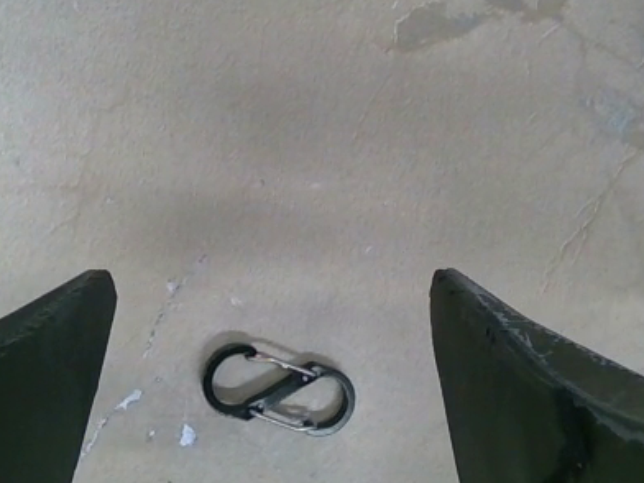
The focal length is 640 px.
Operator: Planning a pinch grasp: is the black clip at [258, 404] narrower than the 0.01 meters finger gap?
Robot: no
